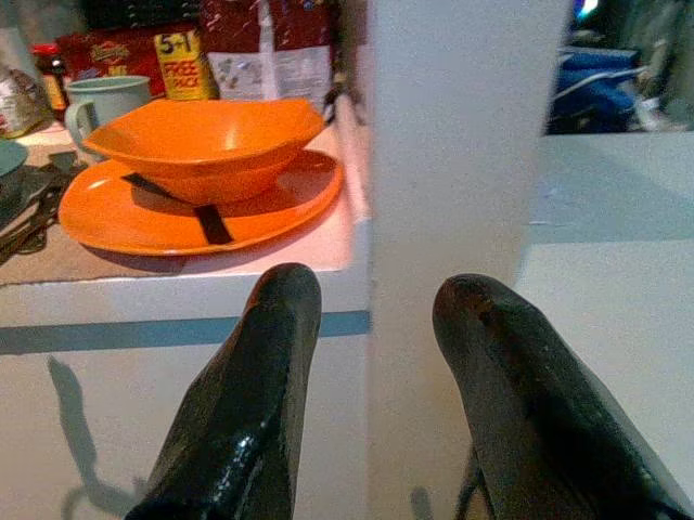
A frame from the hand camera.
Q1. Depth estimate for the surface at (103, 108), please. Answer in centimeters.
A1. Approximately 44.5 centimeters

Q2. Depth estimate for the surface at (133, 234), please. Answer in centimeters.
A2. Approximately 31.3 centimeters

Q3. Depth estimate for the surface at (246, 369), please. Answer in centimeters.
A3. Approximately 6.3 centimeters

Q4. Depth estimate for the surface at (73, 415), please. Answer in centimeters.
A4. Approximately 34.9 centimeters

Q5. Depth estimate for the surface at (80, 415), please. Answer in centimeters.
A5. Approximately 34.9 centimeters

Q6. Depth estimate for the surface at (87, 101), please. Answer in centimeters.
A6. Approximately 43.7 centimeters

